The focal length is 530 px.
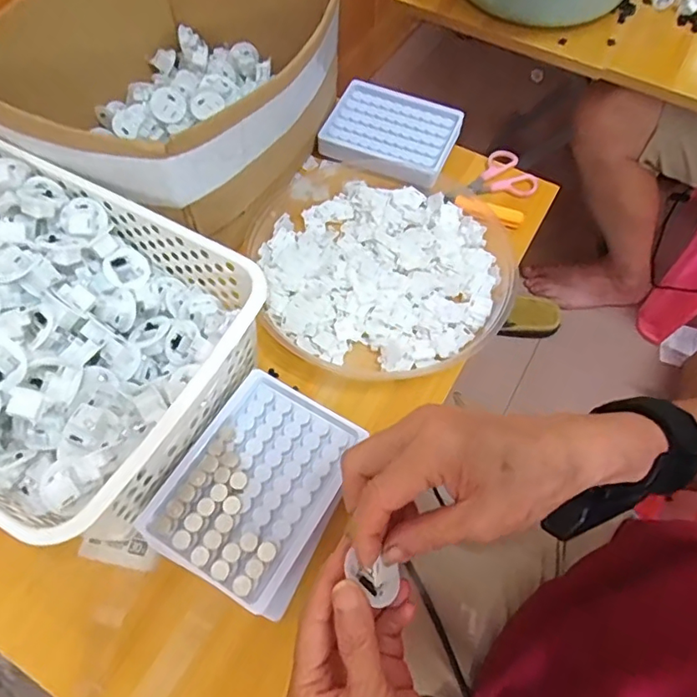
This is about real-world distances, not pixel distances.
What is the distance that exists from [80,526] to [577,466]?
0.255 m

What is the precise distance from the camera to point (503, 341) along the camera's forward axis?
1039 mm

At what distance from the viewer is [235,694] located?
0.337 metres

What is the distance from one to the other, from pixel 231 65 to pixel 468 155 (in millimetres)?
275

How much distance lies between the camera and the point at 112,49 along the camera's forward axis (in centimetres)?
55.1

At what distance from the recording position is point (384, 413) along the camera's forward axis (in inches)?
17.07

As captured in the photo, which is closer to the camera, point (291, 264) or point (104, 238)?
point (104, 238)

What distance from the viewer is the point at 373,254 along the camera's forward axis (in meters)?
0.495

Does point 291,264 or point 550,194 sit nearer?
point 291,264

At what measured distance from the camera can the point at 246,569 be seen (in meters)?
0.316

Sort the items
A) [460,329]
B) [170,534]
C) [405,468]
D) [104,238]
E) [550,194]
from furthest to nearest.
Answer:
[550,194] > [460,329] > [104,238] > [170,534] > [405,468]

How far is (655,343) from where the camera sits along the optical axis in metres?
1.033

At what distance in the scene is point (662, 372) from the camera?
3.343ft

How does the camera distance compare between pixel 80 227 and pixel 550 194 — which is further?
pixel 550 194

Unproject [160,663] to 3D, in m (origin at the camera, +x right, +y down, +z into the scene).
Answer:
(-0.128, 0.215, 0.362)

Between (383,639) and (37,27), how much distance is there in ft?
1.959

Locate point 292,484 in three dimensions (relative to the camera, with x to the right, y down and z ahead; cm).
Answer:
(-3.6, 8.9, 34.8)

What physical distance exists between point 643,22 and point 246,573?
2.669 ft

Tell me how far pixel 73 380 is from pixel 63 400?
0.013 m

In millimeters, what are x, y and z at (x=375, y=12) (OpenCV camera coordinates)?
(61, -761, 1199)

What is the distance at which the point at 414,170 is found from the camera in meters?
0.534

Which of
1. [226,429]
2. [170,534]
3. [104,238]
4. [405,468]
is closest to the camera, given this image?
[405,468]

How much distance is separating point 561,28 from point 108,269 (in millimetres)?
630
